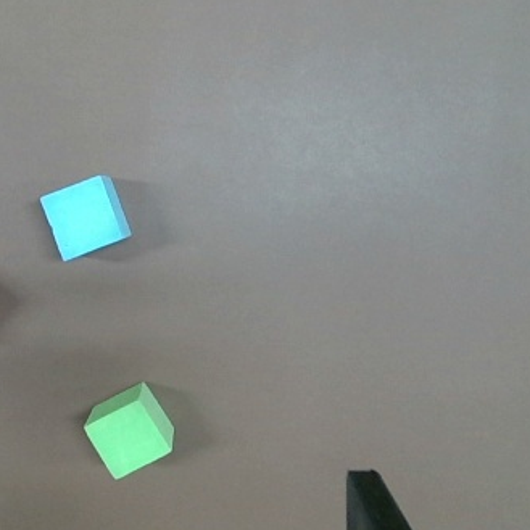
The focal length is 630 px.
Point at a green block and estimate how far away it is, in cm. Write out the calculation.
Pixel: (129, 427)
Opposite edges: (95, 450), (165, 412)
Size in the image = sqrt((165 - 95)^2 + (450 - 412)^2) = 80 px
True size ≈ 7.4 cm
Distance = focal length * true size / size in the image = 630 * 7.4 / 80 = 58.3 cm
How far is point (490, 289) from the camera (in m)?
0.620
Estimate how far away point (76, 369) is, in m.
0.631
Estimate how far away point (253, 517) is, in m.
0.645
